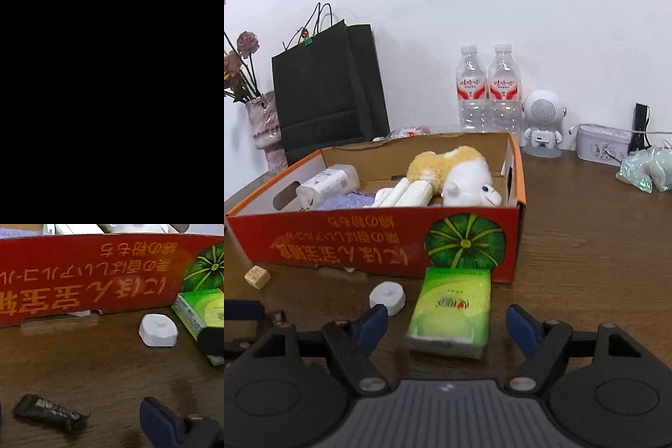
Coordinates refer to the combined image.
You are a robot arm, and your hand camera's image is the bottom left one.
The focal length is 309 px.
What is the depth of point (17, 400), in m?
0.17
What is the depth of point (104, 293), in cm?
21.3
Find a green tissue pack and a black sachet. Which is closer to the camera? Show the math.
Green tissue pack: pixel (210, 310), depth ≈ 22.0 cm
Black sachet: pixel (51, 413), depth ≈ 16.2 cm
Compare the depths: 16.2 < 22.0
Closer to the camera: black sachet
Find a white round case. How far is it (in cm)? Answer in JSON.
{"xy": [158, 329], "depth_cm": 21.4}
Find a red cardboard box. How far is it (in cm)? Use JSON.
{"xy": [33, 294], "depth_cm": 19.4}
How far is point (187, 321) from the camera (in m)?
0.23
